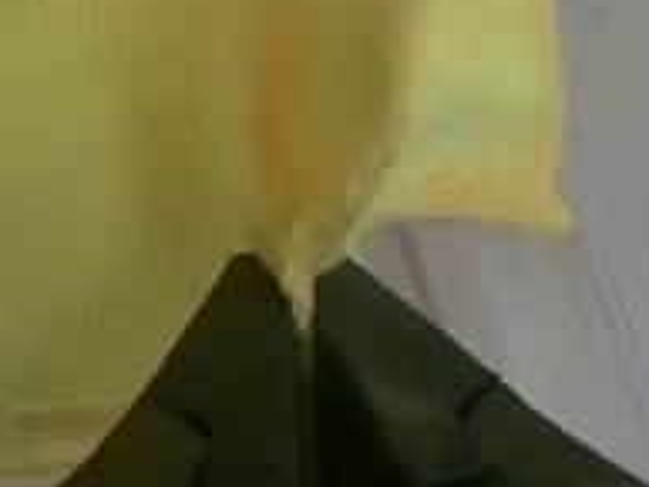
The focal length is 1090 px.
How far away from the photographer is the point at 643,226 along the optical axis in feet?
0.590

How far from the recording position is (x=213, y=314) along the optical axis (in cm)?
9.1

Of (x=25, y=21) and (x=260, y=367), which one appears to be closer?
(x=260, y=367)

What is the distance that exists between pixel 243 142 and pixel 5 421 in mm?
46

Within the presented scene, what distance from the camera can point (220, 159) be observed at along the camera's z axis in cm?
14.1

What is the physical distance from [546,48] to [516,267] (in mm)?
32

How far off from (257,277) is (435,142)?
0.192 feet

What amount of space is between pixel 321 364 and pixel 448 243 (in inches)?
3.05

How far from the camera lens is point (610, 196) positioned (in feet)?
0.575

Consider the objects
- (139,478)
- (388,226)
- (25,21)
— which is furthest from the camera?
(388,226)

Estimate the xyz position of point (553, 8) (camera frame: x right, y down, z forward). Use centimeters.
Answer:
(3.2, -3.4, 16.1)

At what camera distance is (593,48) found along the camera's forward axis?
168 mm

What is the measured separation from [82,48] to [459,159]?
0.056m

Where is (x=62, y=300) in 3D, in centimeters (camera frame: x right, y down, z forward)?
(-3.2, 0.7, 13.4)

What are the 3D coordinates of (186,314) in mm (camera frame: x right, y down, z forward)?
(-18, 9, 142)

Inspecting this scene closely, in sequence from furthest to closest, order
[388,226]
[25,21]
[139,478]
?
[388,226] → [25,21] → [139,478]

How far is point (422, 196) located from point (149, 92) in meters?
0.042

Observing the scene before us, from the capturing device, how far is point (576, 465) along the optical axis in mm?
70

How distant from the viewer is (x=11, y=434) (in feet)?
0.436

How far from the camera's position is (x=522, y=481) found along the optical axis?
0.067 meters

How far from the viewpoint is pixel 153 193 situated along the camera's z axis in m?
0.138
